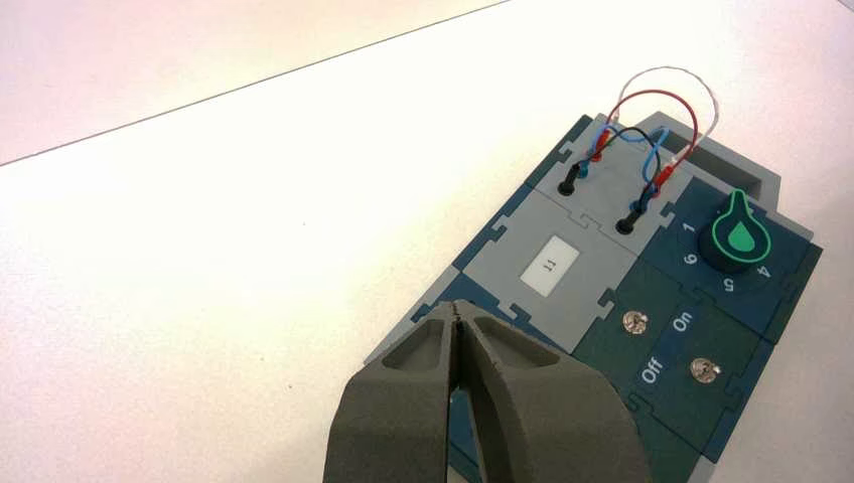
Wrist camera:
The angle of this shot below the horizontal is 64 degrees.
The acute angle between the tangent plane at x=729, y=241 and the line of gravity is 82 degrees.
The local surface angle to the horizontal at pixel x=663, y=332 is 1 degree.
